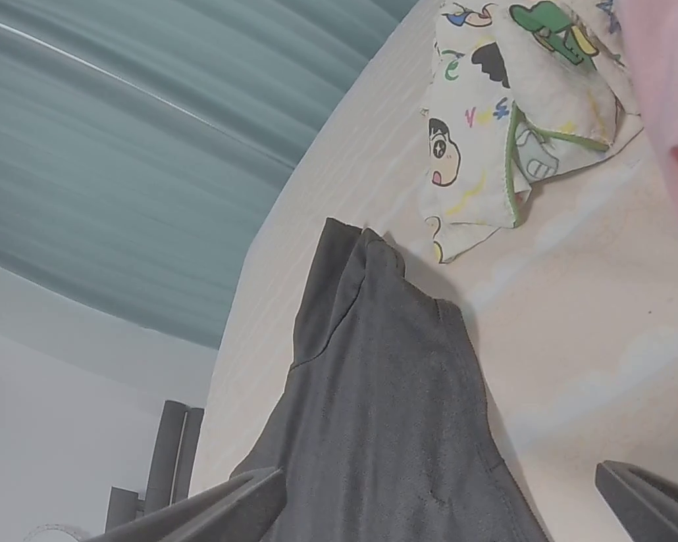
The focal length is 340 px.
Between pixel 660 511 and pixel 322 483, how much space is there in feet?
0.758

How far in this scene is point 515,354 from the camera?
0.438ft

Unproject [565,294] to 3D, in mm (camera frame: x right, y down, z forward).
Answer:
(95, 9, 122)

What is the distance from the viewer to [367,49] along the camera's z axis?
1284 millimetres

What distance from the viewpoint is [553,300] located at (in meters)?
0.126

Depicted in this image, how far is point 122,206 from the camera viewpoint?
183.9 cm

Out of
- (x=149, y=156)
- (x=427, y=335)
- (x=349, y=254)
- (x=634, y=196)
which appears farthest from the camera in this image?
(x=149, y=156)

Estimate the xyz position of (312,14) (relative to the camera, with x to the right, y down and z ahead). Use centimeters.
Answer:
(-15.6, -100.8, 120.6)

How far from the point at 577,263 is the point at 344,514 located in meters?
0.197

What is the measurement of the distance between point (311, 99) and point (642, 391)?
1589 millimetres

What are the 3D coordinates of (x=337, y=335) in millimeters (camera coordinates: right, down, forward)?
(-2, 55, 290)

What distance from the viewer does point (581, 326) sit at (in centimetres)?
11.0

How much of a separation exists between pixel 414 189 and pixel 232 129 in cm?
149.1

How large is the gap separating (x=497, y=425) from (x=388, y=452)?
0.071 metres

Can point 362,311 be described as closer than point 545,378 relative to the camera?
No

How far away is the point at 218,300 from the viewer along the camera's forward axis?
2.353 meters

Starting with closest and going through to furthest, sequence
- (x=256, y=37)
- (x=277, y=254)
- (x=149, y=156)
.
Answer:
(x=277, y=254) < (x=256, y=37) < (x=149, y=156)

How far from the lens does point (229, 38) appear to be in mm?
1277

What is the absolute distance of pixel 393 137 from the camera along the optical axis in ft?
1.324

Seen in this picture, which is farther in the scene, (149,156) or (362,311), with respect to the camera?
(149,156)

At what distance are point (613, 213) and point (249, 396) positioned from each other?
1.713 ft

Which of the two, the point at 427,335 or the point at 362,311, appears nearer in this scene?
the point at 427,335

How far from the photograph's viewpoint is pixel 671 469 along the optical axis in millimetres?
59
